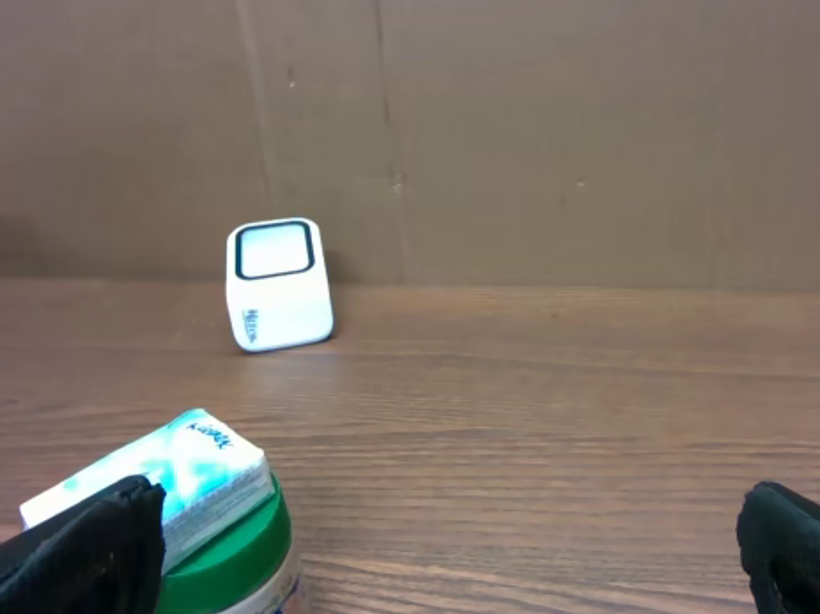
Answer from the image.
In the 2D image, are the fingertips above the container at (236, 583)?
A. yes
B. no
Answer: A.
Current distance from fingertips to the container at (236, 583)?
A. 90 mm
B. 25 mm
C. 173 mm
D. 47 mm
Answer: C.
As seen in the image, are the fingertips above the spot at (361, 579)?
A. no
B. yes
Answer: B.
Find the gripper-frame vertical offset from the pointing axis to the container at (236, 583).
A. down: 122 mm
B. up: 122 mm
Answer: A.
